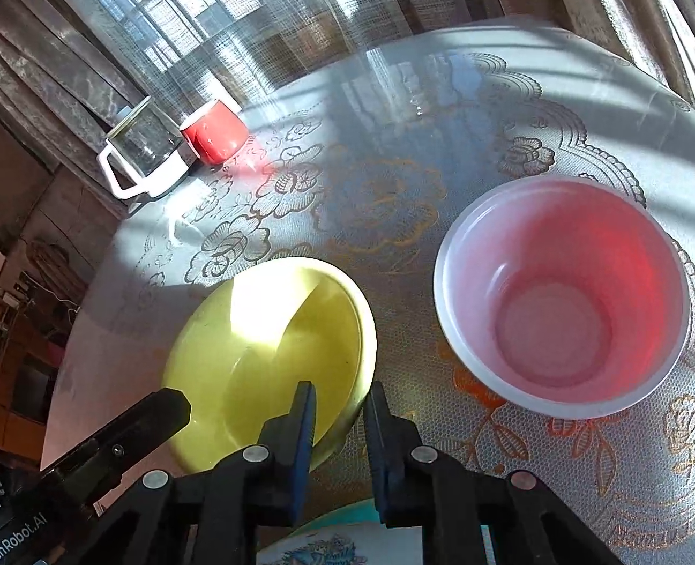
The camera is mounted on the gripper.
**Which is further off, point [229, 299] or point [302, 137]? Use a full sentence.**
When point [229, 299] and point [302, 137] are compared by camera distance, the farther is point [302, 137].

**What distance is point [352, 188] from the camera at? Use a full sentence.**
The estimated depth of point [352, 188] from the camera is 283 millimetres.

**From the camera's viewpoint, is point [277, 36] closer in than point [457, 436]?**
No.

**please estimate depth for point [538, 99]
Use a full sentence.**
Point [538, 99] has a depth from the camera of 257 millimetres.

